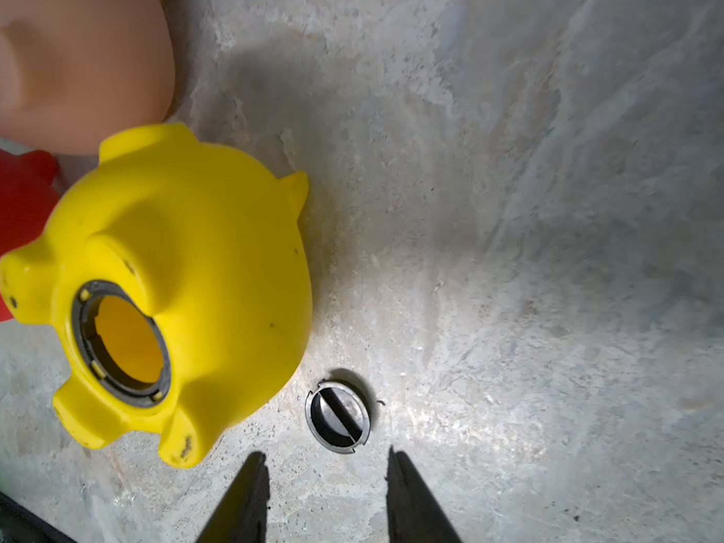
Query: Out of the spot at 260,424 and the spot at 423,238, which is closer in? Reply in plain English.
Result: Between the spot at 260,424 and the spot at 423,238, the one that comes first in depth is the spot at 423,238.
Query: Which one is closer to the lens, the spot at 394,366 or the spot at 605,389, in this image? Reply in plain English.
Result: Weighing the spot at 394,366 against the spot at 605,389 for camera distance, the nearer is the spot at 605,389.
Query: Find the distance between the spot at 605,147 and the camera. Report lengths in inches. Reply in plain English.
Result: Relative to the camera, the spot at 605,147 sits at a depth of 5.7 inches.
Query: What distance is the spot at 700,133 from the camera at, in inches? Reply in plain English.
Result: The depth of the spot at 700,133 is 5.3 inches.
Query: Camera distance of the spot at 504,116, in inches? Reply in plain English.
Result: The spot at 504,116 appears at a camera distance of 6.0 inches.
